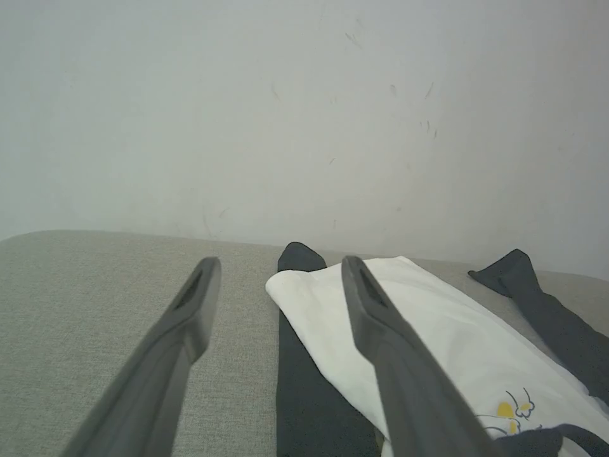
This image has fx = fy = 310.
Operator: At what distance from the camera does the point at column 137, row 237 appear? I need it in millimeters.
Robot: 471 millimeters
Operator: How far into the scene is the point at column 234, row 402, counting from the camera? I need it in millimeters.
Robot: 239 millimeters
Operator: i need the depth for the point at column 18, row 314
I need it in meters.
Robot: 0.289 meters
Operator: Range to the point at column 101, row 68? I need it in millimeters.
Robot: 482 millimeters
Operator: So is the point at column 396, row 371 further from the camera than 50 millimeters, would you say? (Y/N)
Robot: Y
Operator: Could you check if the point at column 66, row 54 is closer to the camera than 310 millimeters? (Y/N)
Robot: N
